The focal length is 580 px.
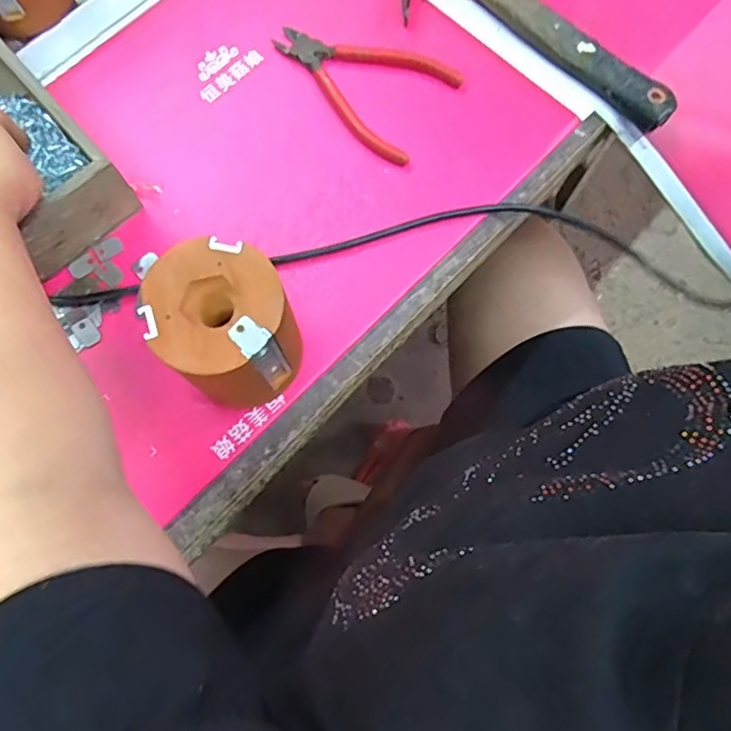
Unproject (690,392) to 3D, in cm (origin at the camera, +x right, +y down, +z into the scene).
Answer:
(12.8, 1.1, 22.7)

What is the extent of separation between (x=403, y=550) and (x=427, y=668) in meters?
0.068

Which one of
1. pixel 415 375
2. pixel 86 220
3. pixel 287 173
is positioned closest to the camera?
pixel 86 220

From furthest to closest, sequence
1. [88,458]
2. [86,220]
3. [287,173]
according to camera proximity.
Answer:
[287,173]
[86,220]
[88,458]

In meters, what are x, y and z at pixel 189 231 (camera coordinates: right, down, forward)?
(-0.132, -0.100, 0.434)

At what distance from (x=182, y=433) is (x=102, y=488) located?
7.33 inches

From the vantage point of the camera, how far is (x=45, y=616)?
6.37 inches

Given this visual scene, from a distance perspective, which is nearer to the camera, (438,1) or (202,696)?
(202,696)

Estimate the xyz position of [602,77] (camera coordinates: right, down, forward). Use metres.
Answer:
(0.182, -0.221, 0.443)

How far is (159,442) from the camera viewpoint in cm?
39.6

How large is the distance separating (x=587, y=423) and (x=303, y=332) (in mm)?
226

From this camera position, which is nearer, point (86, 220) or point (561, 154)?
point (86, 220)

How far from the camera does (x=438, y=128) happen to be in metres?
0.455

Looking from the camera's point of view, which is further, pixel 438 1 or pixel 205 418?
pixel 438 1

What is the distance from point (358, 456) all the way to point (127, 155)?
2.351 feet

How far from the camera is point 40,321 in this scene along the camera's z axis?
25.7 centimetres

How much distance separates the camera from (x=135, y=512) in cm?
22.5

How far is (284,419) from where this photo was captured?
399 mm

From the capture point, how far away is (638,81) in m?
0.440

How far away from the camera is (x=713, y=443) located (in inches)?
7.91

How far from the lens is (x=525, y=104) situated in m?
0.458

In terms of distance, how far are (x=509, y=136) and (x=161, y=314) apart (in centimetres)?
30.4

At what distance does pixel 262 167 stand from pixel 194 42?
0.403 feet
